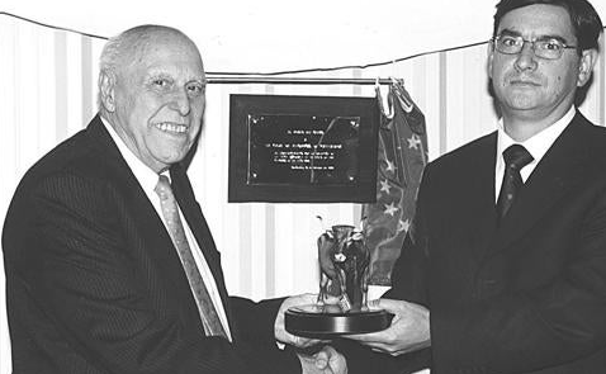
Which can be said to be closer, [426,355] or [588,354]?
[588,354]

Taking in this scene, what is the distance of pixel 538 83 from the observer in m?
3.04

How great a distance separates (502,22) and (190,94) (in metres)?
0.82

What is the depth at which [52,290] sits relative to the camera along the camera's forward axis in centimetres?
284

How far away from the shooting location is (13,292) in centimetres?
298

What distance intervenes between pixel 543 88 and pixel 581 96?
81cm

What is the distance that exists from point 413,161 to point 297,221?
15.8 inches

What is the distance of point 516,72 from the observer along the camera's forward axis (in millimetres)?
3062

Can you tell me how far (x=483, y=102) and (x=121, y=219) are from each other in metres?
1.41

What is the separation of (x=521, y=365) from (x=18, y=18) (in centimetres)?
176

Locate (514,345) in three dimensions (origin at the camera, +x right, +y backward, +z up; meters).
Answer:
(0.50, -2.93, -0.38)

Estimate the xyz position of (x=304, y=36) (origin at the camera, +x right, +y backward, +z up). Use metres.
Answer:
(0.01, -3.75, 0.46)

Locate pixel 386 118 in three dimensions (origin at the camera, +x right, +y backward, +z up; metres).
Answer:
(0.25, -3.79, 0.21)

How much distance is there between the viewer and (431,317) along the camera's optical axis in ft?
9.93

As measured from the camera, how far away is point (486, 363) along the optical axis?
294cm

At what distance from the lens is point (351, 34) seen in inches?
148

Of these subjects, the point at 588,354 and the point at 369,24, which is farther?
the point at 369,24

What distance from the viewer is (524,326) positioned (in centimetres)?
293

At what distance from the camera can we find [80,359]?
9.32ft

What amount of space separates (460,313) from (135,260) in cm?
79

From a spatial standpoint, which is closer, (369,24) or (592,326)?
(592,326)
